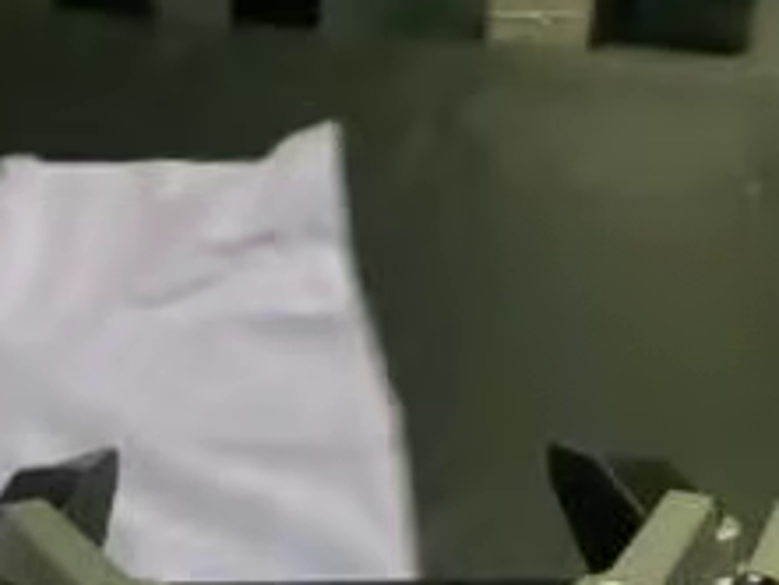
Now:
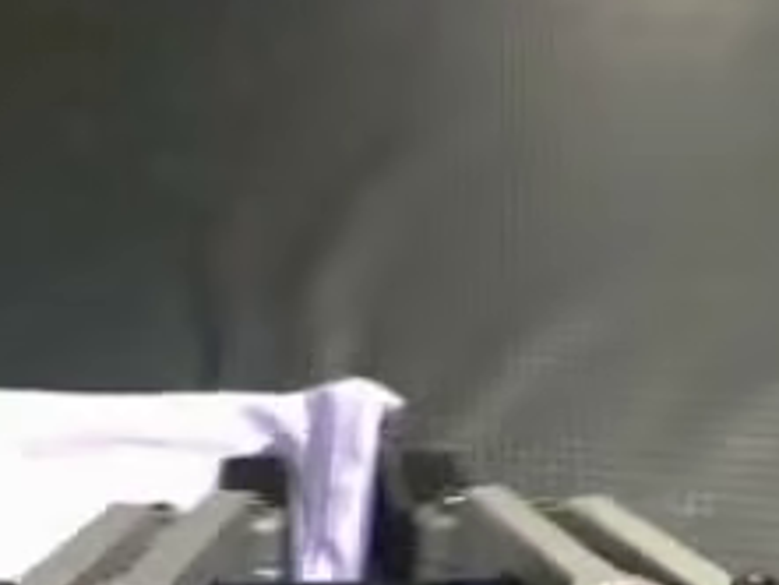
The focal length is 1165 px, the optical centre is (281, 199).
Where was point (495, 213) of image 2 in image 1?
[423, 419]
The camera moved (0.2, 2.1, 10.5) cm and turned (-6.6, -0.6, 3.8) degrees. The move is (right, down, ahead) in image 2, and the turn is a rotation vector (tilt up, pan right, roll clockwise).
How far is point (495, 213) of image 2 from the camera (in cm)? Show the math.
Same point in image 1: (423, 419)
Lens distortion: small
Corrected for the turn = (423, 419) rotated by (6.6, 0.6, -3.8) degrees = (443, 273)
Disparity in y = 273 - 213 = 60 px
Pixels from centre = 273 - 199 = 74 px
Depth = (focal length · move down - pixels from centre · move ahead) / disparity = (1165 · 2.1 - 74 · 10.5) / 60 = (2446.5 - 777) / 60 = 1669.5 / 60 = 27.8 cm
